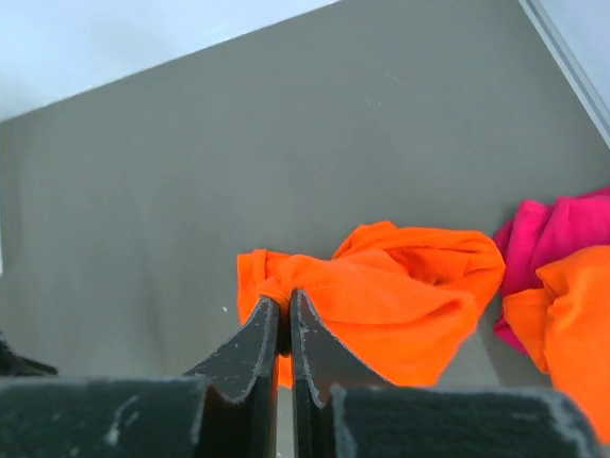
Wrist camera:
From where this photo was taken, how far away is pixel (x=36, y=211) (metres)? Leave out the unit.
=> 0.597
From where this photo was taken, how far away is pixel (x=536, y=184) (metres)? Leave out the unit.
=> 0.520
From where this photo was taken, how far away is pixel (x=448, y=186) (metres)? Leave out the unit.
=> 0.533
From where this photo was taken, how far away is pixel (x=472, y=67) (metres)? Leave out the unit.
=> 0.582
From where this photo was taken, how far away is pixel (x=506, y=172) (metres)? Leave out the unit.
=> 0.530
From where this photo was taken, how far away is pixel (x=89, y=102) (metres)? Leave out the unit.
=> 0.644
